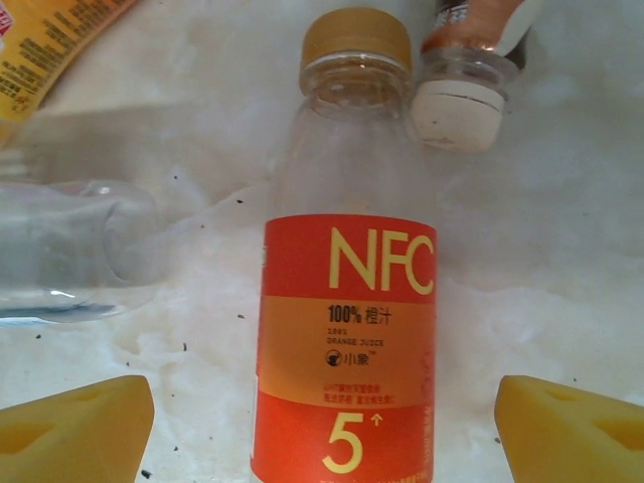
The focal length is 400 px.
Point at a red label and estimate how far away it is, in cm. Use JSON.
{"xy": [345, 415], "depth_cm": 10.3}
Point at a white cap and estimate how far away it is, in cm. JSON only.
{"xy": [457, 115], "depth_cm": 13.5}
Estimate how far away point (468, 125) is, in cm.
13.6
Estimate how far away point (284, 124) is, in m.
0.174
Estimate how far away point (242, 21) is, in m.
0.180
